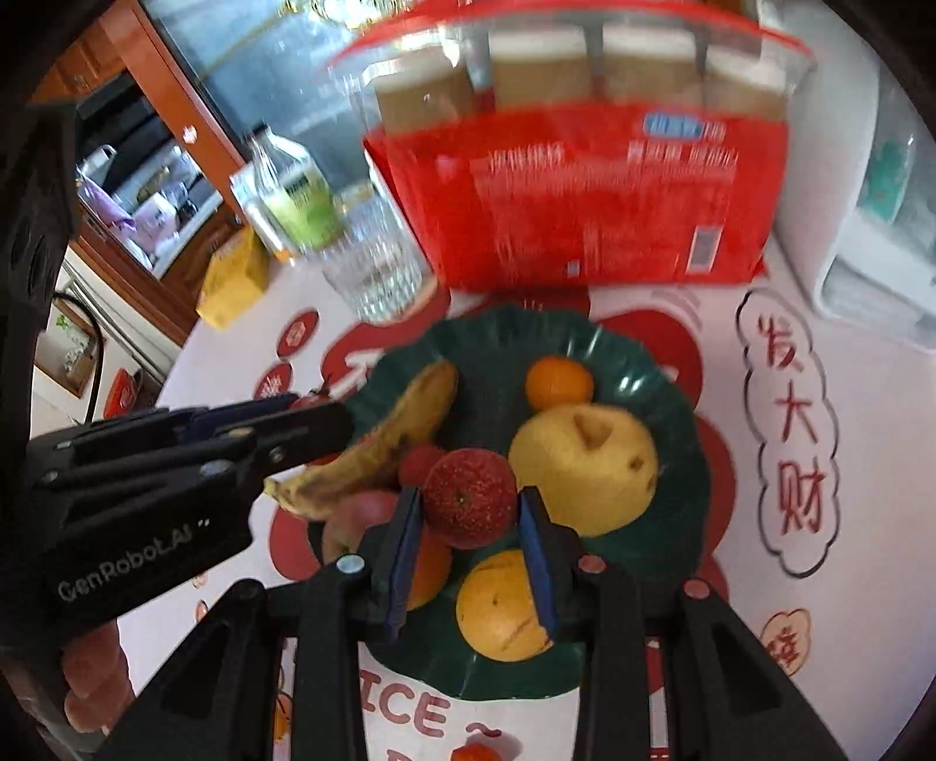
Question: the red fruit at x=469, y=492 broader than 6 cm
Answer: no

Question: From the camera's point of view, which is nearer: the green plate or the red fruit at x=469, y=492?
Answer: the red fruit

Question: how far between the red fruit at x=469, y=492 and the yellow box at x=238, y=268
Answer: 46.2 cm

